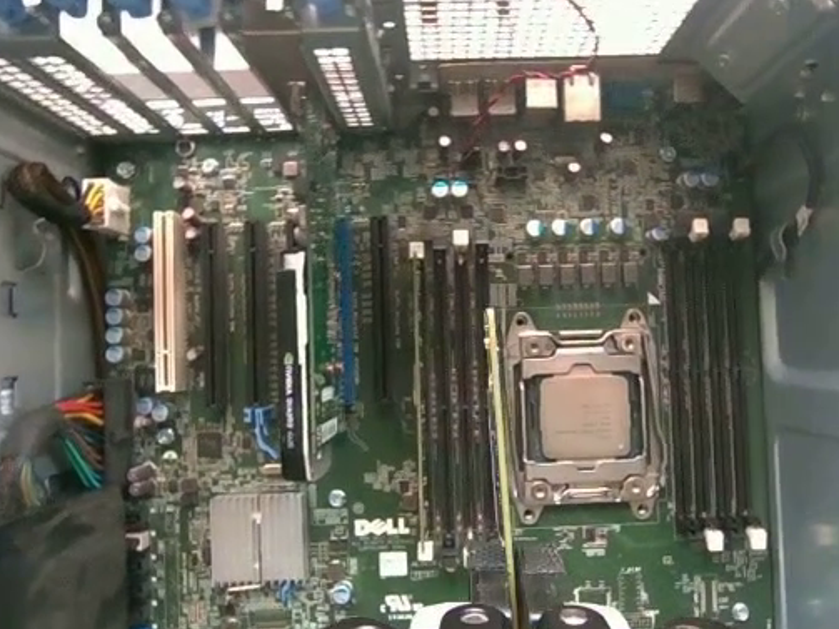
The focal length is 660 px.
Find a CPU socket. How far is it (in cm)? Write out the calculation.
Location: (581, 386)
Edge pixels: (577, 330), (590, 503)
Size in the image = sqrt((590 - 577)**2 + (503 - 330)**2) = 173 px
Physical size ~ 8.4 cm
Depth = focal length * physical size / size in the image = 660 * 8.4 / 173 = 32.0 cm
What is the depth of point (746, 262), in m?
0.331
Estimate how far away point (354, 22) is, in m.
0.223
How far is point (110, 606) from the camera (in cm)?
27.9
